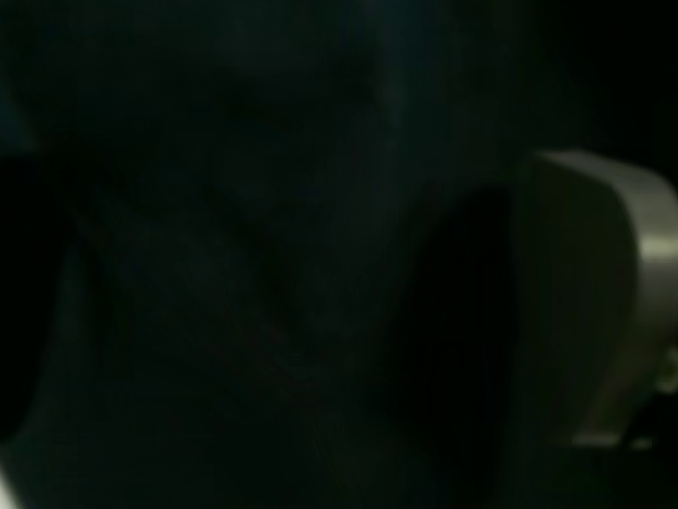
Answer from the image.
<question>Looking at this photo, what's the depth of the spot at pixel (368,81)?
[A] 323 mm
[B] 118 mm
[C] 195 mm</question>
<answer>[B] 118 mm</answer>
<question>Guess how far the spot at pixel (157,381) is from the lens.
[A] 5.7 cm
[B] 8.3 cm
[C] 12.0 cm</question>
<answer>[C] 12.0 cm</answer>
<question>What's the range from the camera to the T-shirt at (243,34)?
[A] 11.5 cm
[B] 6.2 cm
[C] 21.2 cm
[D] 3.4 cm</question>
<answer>[A] 11.5 cm</answer>
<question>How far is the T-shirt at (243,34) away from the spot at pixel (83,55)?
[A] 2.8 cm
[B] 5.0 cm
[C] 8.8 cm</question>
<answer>[A] 2.8 cm</answer>
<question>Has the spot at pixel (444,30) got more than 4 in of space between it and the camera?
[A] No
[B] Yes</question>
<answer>[B] Yes</answer>
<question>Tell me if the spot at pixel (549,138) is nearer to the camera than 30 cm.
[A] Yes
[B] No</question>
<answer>[A] Yes</answer>
